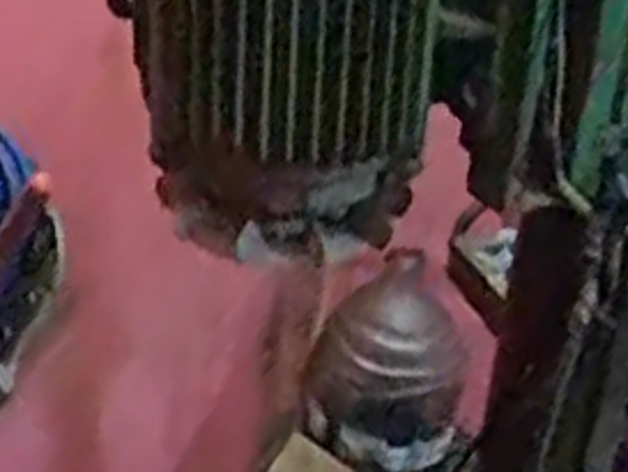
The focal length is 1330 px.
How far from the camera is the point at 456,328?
1.907 meters

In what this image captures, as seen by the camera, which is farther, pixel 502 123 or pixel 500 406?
pixel 500 406

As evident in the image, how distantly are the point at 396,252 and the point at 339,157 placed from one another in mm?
1147

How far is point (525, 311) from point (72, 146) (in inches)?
27.36

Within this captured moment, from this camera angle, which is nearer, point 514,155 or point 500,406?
point 514,155

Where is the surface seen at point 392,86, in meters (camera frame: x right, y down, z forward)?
(0.042, -0.080, 0.719)

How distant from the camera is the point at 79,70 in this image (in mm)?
1352

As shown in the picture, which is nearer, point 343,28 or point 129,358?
point 343,28

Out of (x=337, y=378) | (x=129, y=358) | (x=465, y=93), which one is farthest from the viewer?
(x=337, y=378)

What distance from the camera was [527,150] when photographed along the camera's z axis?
77.5cm

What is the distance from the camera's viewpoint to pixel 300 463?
1570mm

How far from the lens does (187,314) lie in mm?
1679

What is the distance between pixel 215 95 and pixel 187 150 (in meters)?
0.048

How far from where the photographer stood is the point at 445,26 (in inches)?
28.25

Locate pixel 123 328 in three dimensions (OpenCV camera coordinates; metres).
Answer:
(-0.237, 0.115, 1.650)

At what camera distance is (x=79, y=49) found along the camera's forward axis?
132.2 centimetres

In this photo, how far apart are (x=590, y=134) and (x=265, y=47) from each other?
7.50 inches

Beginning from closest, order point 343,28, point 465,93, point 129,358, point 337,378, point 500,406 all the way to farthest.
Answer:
point 343,28 → point 465,93 → point 500,406 → point 129,358 → point 337,378

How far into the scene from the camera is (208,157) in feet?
2.419

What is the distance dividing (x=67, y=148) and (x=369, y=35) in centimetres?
79.5

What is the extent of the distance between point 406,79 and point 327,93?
0.050 metres

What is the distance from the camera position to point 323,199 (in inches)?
28.75

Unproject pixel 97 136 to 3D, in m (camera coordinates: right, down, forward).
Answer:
(-0.236, -0.108, 1.443)
